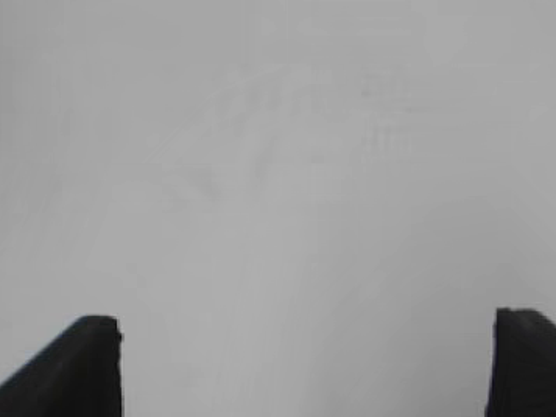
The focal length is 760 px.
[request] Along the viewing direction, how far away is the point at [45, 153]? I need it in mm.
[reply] approximately 463 millimetres
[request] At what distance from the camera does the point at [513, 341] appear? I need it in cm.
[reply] approximately 10.6 centimetres
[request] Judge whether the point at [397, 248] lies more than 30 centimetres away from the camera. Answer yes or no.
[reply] yes
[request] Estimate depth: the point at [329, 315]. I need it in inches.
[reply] approximately 15.1 inches
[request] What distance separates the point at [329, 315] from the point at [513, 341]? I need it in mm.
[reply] approximately 280 millimetres
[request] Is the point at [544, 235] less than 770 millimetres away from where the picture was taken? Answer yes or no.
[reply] yes
